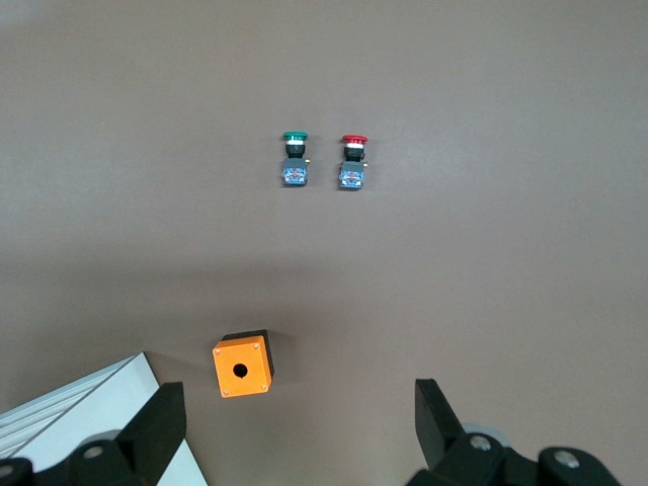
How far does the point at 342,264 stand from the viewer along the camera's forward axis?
0.63 metres

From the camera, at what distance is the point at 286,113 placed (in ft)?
1.97

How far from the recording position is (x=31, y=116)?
0.61m

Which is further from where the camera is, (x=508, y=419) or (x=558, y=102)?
(x=508, y=419)

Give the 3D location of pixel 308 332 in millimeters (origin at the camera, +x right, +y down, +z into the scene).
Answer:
(-29, 144, 640)

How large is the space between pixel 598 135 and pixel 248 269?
0.58 metres

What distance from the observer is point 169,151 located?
2.012 feet

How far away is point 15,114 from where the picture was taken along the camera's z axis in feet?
2.01

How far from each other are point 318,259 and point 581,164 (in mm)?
432

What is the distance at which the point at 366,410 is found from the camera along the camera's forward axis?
25.69 inches

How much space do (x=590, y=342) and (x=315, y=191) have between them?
506mm

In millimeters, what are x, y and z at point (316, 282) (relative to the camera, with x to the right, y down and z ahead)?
(-16, 62, 630)

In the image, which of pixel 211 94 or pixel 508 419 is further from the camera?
pixel 508 419

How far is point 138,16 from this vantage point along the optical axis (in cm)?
59.1

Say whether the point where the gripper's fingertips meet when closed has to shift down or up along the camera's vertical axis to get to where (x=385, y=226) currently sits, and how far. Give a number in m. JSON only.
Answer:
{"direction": "up", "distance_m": 0.088}

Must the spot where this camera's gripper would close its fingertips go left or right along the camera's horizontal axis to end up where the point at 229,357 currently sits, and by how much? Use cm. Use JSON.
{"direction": "left", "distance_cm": 13.4}

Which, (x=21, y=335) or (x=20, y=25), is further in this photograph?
(x=21, y=335)

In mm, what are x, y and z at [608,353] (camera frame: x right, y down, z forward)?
(456, 177, 628)

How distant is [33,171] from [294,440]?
0.61 meters

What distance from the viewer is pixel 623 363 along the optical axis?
62.9 cm

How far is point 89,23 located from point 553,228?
2.569 ft

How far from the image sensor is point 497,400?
64.3 centimetres

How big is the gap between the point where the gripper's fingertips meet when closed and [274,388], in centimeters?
52.6

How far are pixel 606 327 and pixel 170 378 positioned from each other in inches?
28.33

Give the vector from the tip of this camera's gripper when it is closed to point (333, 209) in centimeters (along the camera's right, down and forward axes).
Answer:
(2.2, -11.5, 45.2)
